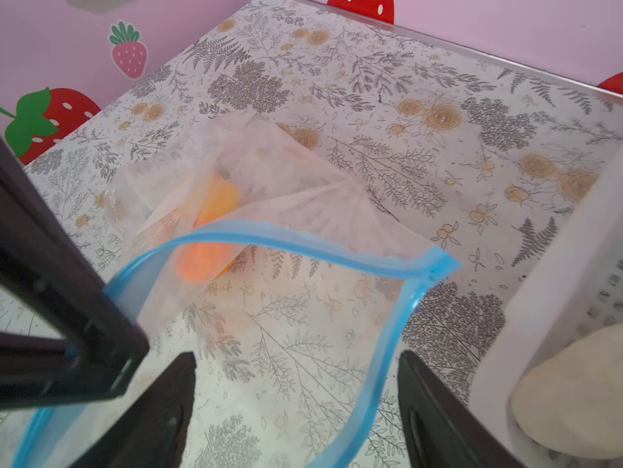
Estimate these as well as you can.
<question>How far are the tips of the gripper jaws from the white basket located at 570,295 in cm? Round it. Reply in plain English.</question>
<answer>approx 14 centimeters</answer>
